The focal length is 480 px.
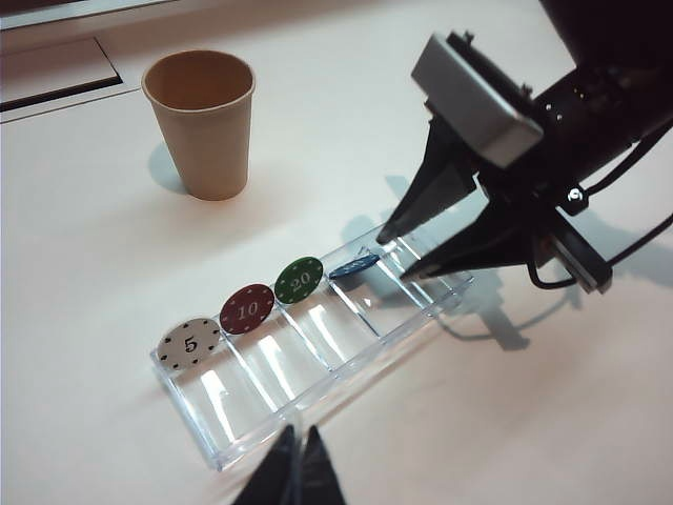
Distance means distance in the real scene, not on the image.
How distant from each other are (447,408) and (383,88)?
1.137 ft

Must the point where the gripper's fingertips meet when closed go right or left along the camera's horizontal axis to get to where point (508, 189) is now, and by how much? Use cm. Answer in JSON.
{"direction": "right", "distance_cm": 10.0}

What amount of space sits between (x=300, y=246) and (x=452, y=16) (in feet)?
1.442

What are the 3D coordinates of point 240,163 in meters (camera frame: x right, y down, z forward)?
(-0.082, -0.070, 0.372)

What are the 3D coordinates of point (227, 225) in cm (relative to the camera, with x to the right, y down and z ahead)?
(-9.2, -2.2, 37.4)

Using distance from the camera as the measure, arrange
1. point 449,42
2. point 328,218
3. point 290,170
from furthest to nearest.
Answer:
point 290,170, point 328,218, point 449,42

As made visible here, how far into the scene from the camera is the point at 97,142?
0.415 metres

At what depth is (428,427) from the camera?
0.962 ft

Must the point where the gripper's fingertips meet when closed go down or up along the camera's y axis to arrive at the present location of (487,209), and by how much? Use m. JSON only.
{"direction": "up", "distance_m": 0.063}

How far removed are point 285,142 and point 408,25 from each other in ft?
0.910

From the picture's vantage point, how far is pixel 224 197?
1.269ft

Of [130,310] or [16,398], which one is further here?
[130,310]

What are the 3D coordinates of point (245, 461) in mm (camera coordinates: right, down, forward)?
(-56, 117, 270)

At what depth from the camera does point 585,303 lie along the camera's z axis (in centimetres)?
36.5

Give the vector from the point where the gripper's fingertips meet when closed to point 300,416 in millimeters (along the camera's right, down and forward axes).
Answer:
(-18, 60, 194)

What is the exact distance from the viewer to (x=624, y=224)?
422 millimetres

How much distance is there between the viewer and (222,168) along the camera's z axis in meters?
0.360

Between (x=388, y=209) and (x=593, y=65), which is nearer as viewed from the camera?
(x=593, y=65)

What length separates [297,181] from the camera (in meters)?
0.413

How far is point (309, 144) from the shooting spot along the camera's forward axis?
44.3 centimetres

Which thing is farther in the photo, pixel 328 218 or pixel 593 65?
pixel 328 218

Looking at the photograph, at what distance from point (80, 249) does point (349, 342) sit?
0.673 ft

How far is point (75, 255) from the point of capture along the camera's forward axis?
34.2 centimetres

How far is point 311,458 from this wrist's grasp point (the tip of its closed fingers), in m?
0.010

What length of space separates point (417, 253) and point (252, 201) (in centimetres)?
14.1

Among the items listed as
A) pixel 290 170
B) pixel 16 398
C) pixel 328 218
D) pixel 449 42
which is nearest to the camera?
pixel 449 42

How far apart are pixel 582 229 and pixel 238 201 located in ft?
0.962
